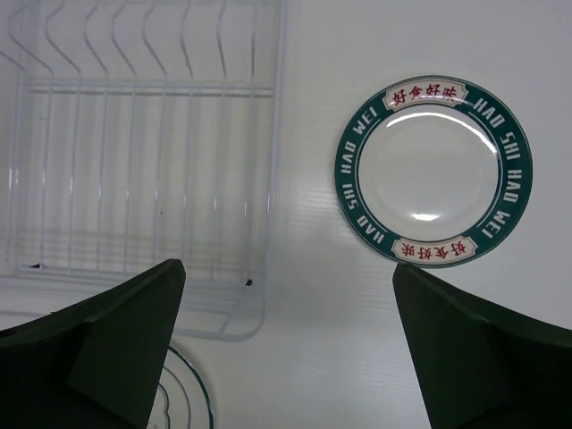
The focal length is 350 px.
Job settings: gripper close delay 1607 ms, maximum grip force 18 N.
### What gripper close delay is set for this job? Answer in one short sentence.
The gripper close delay is set to 1607 ms.

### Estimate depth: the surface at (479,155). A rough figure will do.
34 centimetres.

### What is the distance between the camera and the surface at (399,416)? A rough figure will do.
34 centimetres.

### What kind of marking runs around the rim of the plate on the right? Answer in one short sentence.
The rim has a green band with white capital letters and red Chinese characters on pale panels.

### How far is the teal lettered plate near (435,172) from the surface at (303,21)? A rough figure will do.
20 centimetres.

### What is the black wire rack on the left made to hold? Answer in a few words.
The rack is white, not black; probably dishes.

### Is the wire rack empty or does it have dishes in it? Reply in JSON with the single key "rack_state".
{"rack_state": "empty"}

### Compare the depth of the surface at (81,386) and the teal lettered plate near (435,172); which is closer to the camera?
The surface at (81,386).

